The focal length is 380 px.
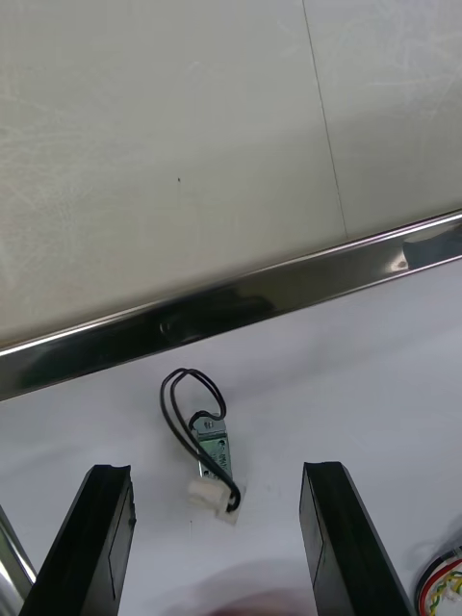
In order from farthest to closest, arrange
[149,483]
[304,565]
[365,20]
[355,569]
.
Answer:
[304,565] > [149,483] > [365,20] > [355,569]

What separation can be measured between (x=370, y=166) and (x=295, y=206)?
1.00 inches

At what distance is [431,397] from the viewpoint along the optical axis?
134 mm

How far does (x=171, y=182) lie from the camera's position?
0.344 ft

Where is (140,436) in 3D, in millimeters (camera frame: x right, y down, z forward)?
(-26, 44, 122)

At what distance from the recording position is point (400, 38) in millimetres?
104

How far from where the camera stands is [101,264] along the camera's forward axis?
108 millimetres

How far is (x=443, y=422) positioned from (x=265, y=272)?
0.337ft

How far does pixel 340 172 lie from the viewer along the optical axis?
111mm

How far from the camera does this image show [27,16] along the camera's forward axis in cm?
9.1

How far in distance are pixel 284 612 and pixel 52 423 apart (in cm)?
12.5

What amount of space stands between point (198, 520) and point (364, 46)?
0.159 m

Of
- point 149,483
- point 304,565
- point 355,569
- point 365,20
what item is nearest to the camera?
point 355,569

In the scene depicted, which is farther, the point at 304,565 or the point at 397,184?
the point at 304,565

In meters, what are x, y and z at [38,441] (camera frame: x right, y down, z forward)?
(-0.057, 0.044, 0.117)

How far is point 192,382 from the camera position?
0.119 metres

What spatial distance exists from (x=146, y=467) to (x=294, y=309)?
7.7 cm

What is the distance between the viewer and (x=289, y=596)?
0.152m

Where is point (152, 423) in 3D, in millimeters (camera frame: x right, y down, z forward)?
(-22, 40, 121)

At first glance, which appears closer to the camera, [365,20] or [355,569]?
[355,569]

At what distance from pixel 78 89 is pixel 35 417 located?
9.4cm

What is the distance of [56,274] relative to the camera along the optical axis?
107 millimetres

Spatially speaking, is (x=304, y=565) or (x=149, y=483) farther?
(x=304, y=565)
